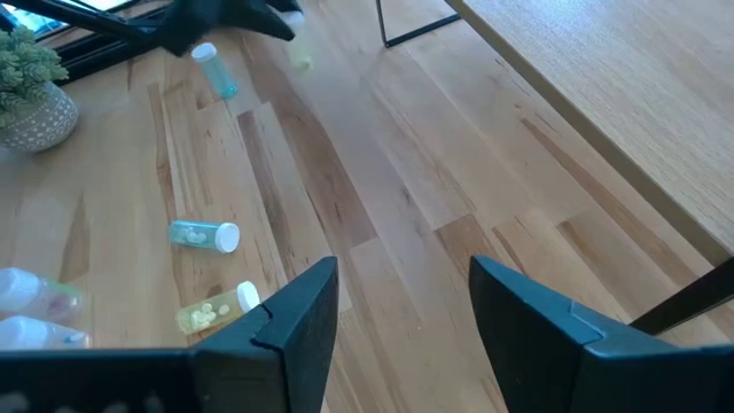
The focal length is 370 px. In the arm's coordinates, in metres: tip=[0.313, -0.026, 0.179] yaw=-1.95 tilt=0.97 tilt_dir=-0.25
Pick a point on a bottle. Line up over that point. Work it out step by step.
Bottle: pixel (227, 305)
Spot straight below the gripper: (439, 380)
Error right in the picture ≈ -0.168 m
Error up in the picture ≈ 0.058 m
Picture right, in the arm's axes = (cos(yaw), sin(yaw)) = (cos(-1.95), sin(-1.95)) = (-0.370, -0.929)
Picture up, in the arm's axes = (-sin(yaw), cos(yaw)) = (0.929, -0.370)
Move = error right · picture right + error up · picture up = -0.168 · (-0.370, -0.929) + 0.058 · (0.929, -0.370) = (0.116, 0.135) m
Goal = tip + move = (0.313, -0.026) + (0.116, 0.135) = (0.429, 0.109) m
Length of the move = √(0.116² + 0.135²) = 0.178 m
Lined up already (within 0.02 m)? 0.178 ≥ 0.02, so no
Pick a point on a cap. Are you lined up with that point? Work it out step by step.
Cap: pixel (18, 281)
Spot straight below the gripper: (439, 380)
Error right in the picture ≈ -0.323 m
Error up in the picture ≈ 0.067 m
Picture right, in the arm's axes = (cos(yaw), sin(yaw)) = (cos(-1.95), sin(-1.95)) = (-0.370, -0.929)
Picture up, in the arm's axes = (-sin(yaw), cos(yaw)) = (0.929, -0.370)
Move = error right · picture right + error up · picture up = -0.323 · (-0.370, -0.929) + 0.067 · (0.929, -0.370) = (0.182, 0.275) m
Goal = tip + move = (0.313, -0.026) + (0.182, 0.275) = (0.495, 0.249) m
Length of the move = √(0.182² + 0.275²) = 0.330 m
Lined up (within 0.02 m)? 0.330 ≥ 0.02, so no
